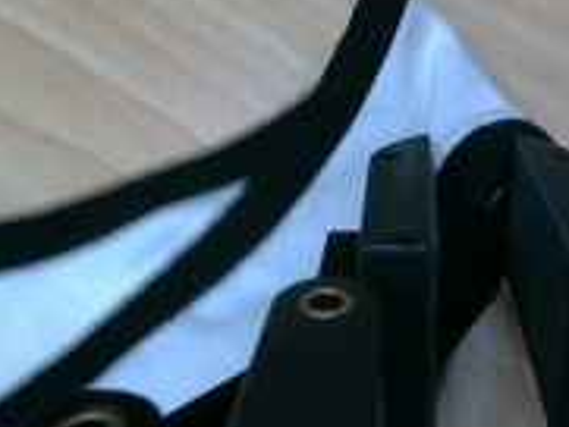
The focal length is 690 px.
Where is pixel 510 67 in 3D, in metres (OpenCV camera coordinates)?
(0.045, -0.029, 0.129)

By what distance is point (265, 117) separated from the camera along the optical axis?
13.5 centimetres

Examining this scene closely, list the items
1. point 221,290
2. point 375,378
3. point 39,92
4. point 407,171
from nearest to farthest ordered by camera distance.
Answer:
point 375,378 → point 407,171 → point 221,290 → point 39,92

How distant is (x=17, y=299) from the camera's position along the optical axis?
125 mm

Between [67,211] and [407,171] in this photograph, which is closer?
[407,171]

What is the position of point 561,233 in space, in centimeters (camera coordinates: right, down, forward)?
(3.0, 0.2, 7.1)

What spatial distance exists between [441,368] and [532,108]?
53mm

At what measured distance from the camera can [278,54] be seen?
0.140 metres

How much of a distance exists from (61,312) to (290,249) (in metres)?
0.038

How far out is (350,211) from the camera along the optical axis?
0.354ft

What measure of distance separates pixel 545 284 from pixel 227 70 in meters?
0.085

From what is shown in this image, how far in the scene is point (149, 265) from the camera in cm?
12.3

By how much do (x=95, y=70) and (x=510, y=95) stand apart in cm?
8.4

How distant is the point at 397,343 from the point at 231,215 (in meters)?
0.058

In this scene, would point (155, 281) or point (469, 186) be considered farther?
point (155, 281)

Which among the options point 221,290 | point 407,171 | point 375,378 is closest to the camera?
point 375,378

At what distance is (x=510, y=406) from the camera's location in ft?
0.344

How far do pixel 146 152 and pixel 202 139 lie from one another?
0.011 meters

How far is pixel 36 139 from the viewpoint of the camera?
0.465 ft

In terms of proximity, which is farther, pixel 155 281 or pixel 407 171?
pixel 155 281

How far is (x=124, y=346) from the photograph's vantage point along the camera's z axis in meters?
0.119

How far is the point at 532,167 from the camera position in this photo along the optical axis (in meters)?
0.084

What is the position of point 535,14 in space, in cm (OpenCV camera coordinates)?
(5.2, -4.2, 13.4)
